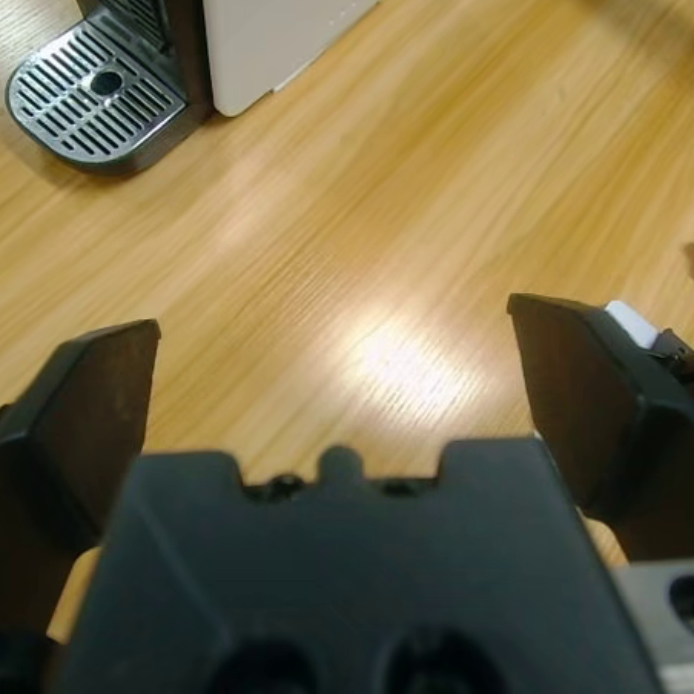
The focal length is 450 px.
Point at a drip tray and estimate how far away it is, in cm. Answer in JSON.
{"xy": [82, 95], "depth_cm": 26.2}
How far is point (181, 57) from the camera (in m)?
0.241
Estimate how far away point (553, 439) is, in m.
0.104
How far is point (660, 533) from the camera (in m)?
0.078
